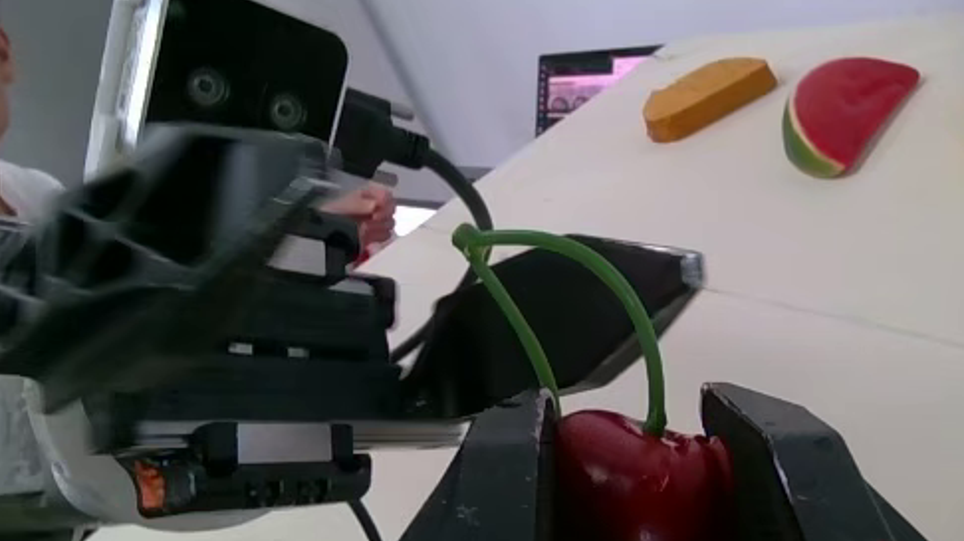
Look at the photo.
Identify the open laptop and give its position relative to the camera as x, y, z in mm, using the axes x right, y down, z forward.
(44, -379, 1083)

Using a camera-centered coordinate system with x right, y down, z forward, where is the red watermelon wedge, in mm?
(196, -161, 531)

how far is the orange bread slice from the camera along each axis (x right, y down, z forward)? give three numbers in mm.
(128, -206, 651)

